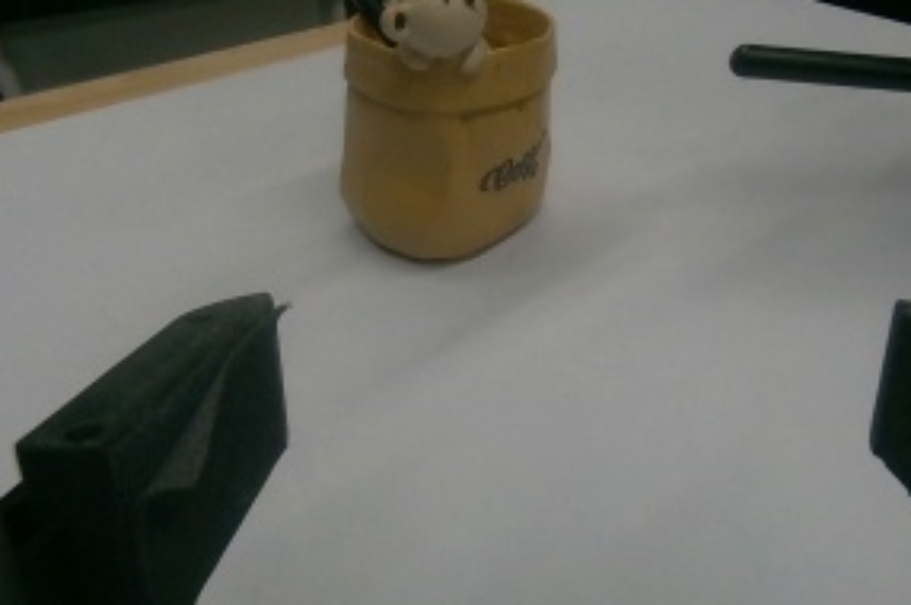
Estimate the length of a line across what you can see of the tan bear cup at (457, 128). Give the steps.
True span: about 7.5 cm
Edge pixels: (346, 125), (550, 131)
Apparent span = sqrt((550 - 346)^2 + (131 - 125)^2) = 204 px
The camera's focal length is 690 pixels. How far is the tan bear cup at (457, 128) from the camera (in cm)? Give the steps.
Depth = focal length * true span / apparent span = 690 * 7.5 / 204 = 25.4 cm
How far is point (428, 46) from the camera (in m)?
0.207
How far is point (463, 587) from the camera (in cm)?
16.3
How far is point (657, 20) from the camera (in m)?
0.510
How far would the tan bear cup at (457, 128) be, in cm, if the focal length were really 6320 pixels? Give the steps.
Depth = focal length * true span / apparent span = 6320 * 7.5 / 204 = 232.4 cm
